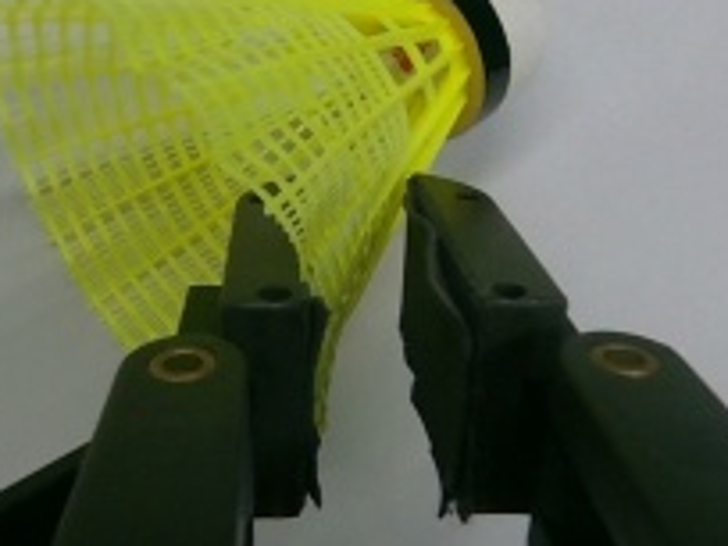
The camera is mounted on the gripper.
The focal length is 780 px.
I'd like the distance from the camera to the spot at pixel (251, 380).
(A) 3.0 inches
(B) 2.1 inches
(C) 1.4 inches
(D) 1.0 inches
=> A
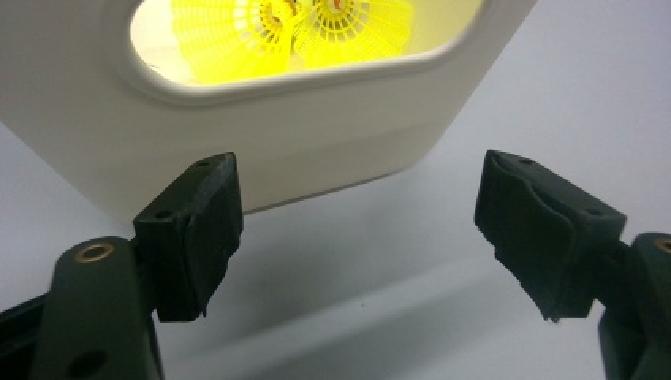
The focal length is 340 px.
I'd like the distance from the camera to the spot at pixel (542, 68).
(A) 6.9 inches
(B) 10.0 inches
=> B
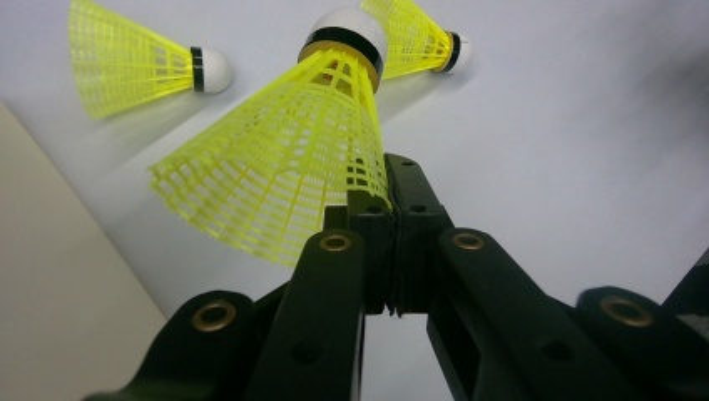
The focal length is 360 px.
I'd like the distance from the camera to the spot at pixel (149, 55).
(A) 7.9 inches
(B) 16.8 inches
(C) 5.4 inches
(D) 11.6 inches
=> A
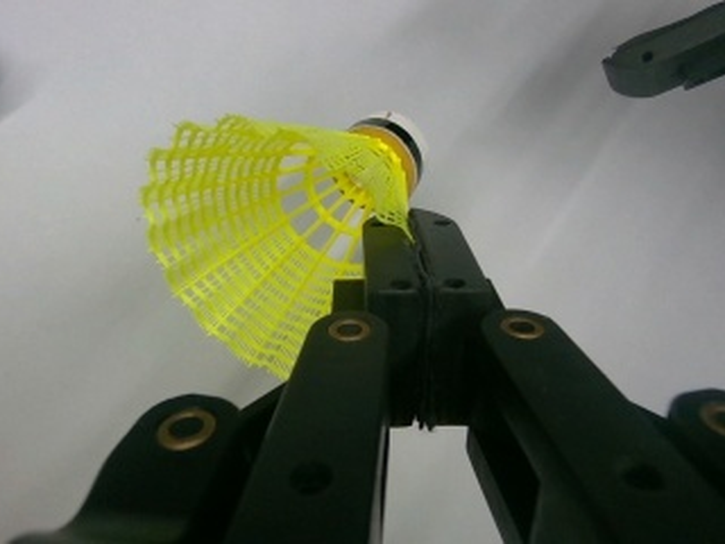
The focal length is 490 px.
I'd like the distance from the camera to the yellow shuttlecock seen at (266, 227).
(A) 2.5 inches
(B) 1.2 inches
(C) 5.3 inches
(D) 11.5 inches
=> C
